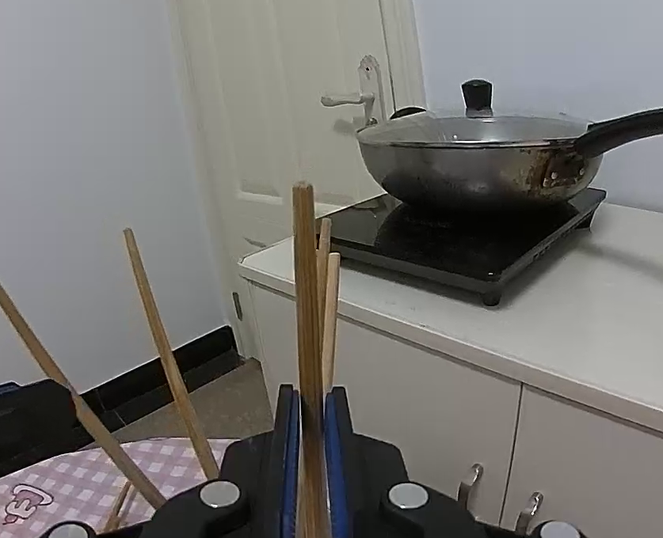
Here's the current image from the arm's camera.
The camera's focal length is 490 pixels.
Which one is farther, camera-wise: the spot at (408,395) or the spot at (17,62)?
The spot at (17,62)
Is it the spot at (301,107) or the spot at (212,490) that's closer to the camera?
The spot at (212,490)
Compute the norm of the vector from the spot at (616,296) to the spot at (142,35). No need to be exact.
62 in
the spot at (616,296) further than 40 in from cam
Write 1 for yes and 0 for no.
0
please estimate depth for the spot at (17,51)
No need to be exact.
46 in
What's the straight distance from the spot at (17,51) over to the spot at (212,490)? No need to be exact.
63 in
